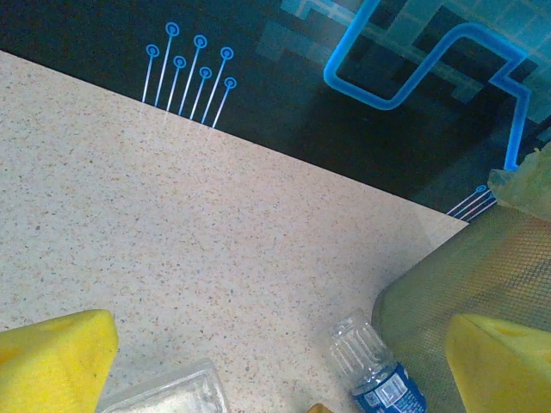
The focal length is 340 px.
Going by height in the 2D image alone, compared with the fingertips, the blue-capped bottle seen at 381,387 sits lower.
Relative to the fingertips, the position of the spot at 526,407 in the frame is lower.
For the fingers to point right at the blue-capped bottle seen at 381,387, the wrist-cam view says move down.
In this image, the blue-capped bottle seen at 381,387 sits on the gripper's right.
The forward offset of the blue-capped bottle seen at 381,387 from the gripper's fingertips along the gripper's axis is 5.9 inches.
